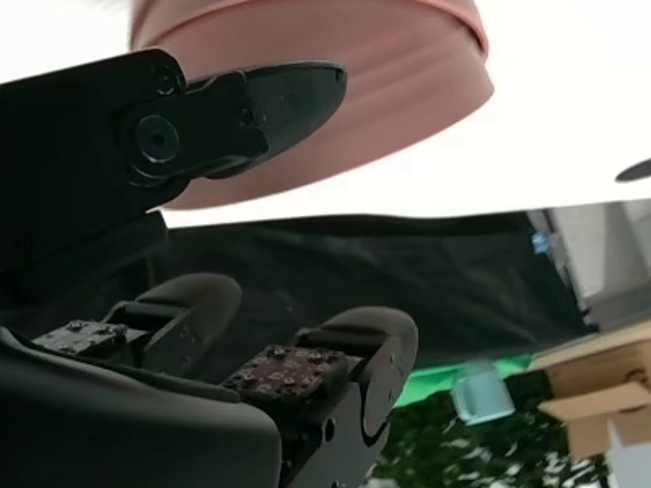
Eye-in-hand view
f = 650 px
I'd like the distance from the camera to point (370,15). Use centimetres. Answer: 18.1
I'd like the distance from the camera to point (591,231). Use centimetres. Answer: 177.0
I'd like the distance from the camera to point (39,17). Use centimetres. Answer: 27.0
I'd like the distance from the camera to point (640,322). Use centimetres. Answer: 170.9
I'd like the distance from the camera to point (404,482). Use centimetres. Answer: 340.3
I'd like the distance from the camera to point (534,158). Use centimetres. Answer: 56.1
